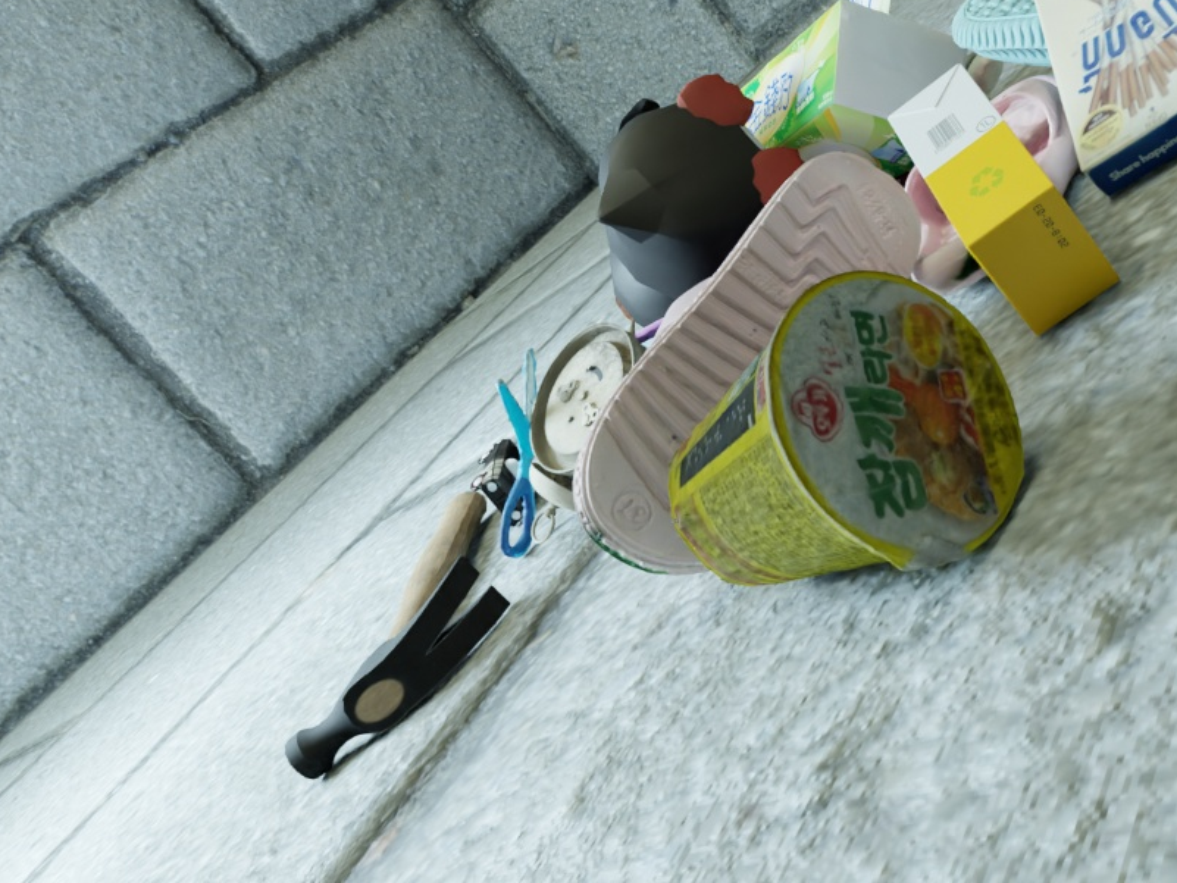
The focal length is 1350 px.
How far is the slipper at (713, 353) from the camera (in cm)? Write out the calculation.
Edges: (878, 169), (607, 552)
Real span across the view ≈ 21.4 cm
Apparent span = sqrt((878 - 607)^2 + (552 - 169)^2) = 469 px
Distance from the camera = focal length * real span / apparent span = 1350 * 21.4 / 469 = 61.6 cm
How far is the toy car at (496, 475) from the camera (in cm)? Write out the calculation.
Edges: (511, 439), (485, 499)
Real span across the view ≈ 4.7 cm
Apparent span = sqrt((511 - 485)^2 + (499 - 439)^2) = 65 px
Distance from the camera = focal length * real span / apparent span = 1350 * 4.7 / 65 = 97.6 cm
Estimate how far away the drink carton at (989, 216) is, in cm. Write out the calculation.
Edges: (918, 93), (1083, 305)
Real span across the view ≈ 11.5 cm
Apparent span = sqrt((1083 - 918)^2 + (305 - 93)^2) = 269 px
Distance from the camera = focal length * real span / apparent span = 1350 * 11.5 / 269 = 57.7 cm
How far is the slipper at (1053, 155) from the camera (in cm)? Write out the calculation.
Edges: (916, 275), (1071, 137)
Real span across the view ≈ 11.0 cm
Apparent span = sqrt((1071 - 916)^2 + (275 - 137)^2) = 208 px
Distance from the camera = focal length * real span / apparent span = 1350 * 11.0 / 208 = 71.4 cm
